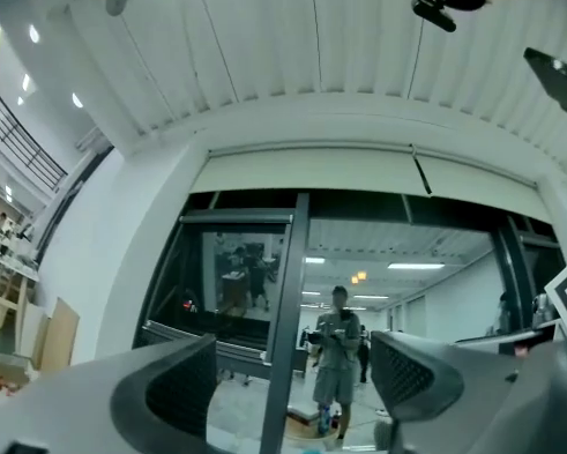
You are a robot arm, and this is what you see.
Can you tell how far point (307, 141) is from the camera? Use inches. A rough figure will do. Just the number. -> 52
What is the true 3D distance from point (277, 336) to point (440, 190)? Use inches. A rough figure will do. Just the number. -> 52
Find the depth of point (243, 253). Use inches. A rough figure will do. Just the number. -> 40
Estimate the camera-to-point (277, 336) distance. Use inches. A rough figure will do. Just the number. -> 26
